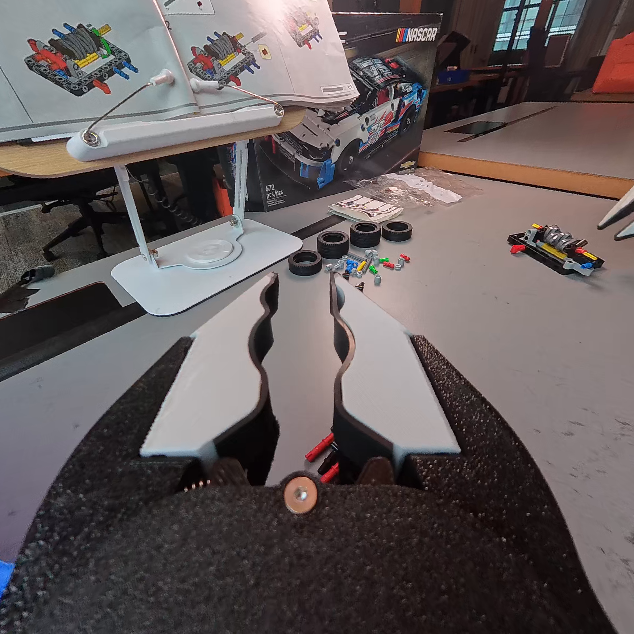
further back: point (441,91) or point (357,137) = point (441,91)
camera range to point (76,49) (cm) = 21.0
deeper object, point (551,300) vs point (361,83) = point (361,83)
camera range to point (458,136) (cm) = 80.6
